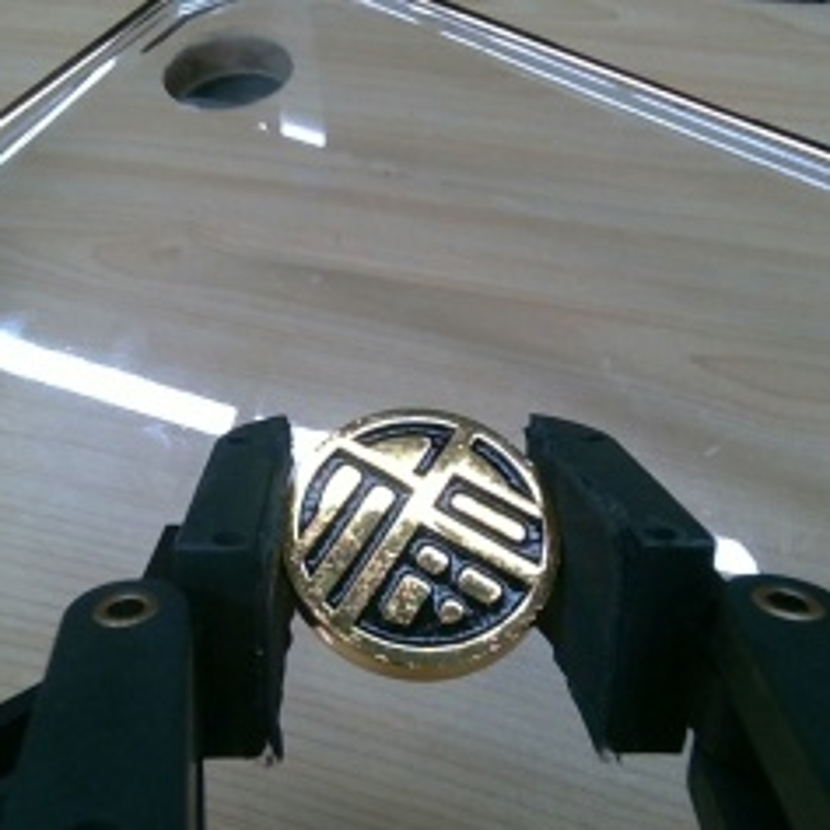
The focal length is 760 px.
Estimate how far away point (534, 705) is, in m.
0.161
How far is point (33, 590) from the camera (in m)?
0.180
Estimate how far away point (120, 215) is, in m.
0.250
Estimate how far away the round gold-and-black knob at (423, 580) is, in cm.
9.1
